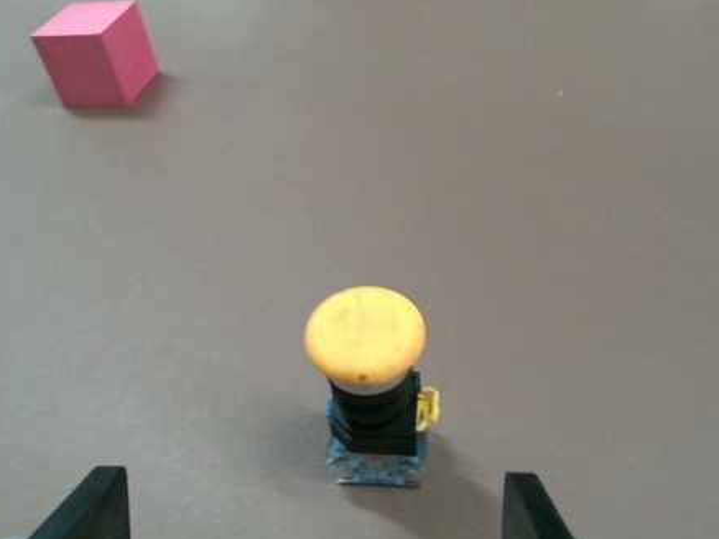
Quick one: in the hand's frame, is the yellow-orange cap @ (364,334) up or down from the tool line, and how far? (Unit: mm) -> Up 39 millimeters
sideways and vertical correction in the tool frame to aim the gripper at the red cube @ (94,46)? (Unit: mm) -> Left 179 millimeters, then up 194 millimeters
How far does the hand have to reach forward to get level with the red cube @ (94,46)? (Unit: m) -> 0.308 meters
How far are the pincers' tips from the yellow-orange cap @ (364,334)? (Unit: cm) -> 5.1 centimeters
